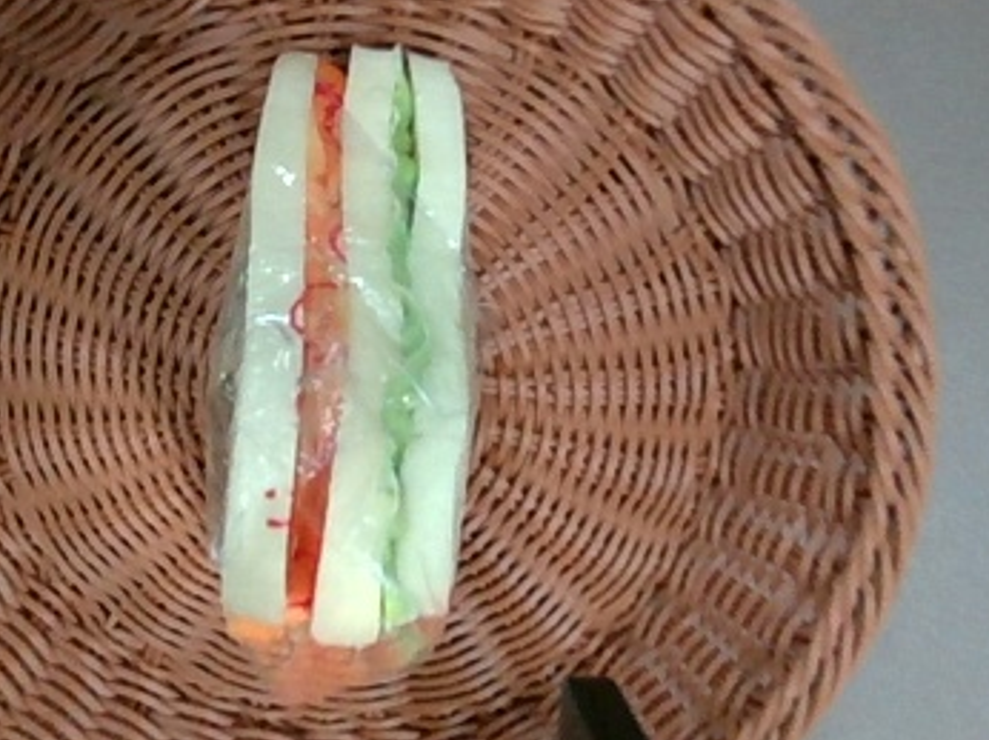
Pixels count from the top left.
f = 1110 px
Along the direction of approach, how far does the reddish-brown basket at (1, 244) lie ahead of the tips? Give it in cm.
16.1 cm
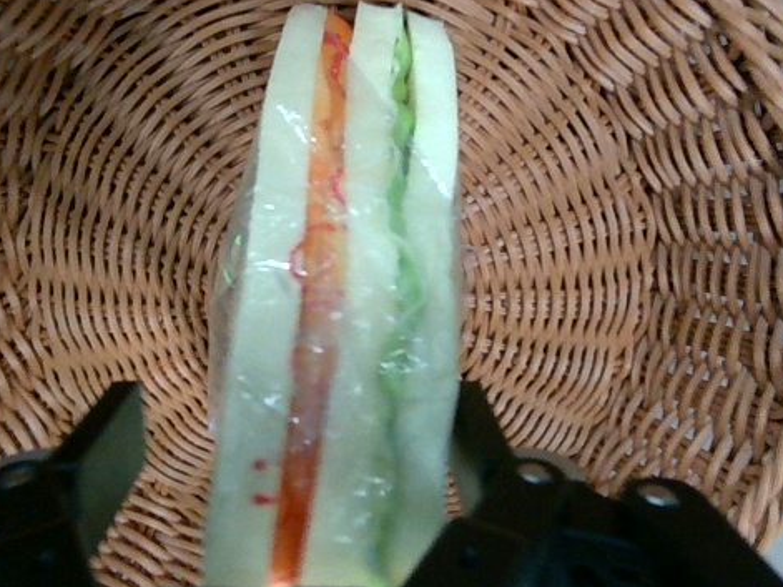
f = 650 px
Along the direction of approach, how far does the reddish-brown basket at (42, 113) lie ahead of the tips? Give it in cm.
5.9 cm
